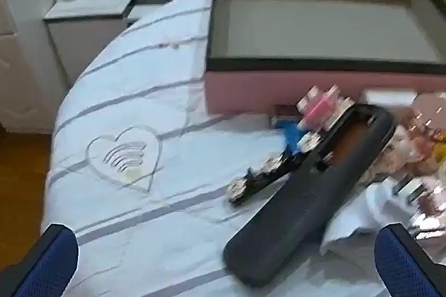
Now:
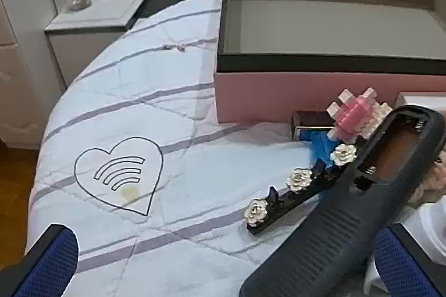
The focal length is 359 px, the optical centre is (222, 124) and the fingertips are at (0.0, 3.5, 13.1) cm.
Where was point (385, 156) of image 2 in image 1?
[342, 144]
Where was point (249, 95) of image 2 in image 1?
[234, 91]
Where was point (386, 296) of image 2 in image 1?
[342, 258]
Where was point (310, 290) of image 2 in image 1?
[276, 251]
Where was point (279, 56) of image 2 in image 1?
[261, 59]
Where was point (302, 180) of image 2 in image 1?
[273, 163]
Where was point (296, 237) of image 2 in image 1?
[267, 209]
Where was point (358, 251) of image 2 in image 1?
[315, 221]
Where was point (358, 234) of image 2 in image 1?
[315, 206]
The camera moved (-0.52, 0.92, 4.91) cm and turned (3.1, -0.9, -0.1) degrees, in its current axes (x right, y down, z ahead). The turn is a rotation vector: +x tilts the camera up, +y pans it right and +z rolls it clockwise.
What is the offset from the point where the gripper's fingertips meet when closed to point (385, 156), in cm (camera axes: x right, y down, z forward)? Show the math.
Match in image 1: (342, 144)
Lens distortion: too large to triangulate
Depth by eye ≈ 18.2 cm
Right of the camera ≈ 9.0 cm
Down from the camera ≈ 1.8 cm
Offset = (right, down, depth) - fingertips = (9.0, 1.8, 18.2) - (0.0, 3.5, 13.1) = (9.0, -1.7, 5.1) cm
Between the fingers? no
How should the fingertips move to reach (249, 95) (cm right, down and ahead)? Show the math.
Match in image 1: (234, 91)
Lens distortion: small
Without the rotation = (234, 91) rotated by (-3.1, 0.9, 0.1) degrees = (240, 111)
Disparity in y = 111 - 95 = 16 px
Pixels from centre = 111 - 124 = -13 px
Depth = (focal length × move down - pixels from centre × move ahead) / disparity = (359 × 0.92 - (-13) × 4.91) / 16 = (330.28 - (-63.83)) / 16 = 394.11 / 16 = 24.6 cm
Right of the camera = (x - centre x) × depth / focal length = (249 - 222) × 24.6 / 359 = 1.9 cm
Down from the camera = (y - centre y) × depth / focal length = (95 - 124) × 24.6 / 359 = -2.0 cm
Offset = (right, down, depth) - fingertips = (1.9, -2.0, 24.6) - (0.0, 3.5, 13.1) = (1.9, -5.5, 11.5) cm
Between the fingers? no
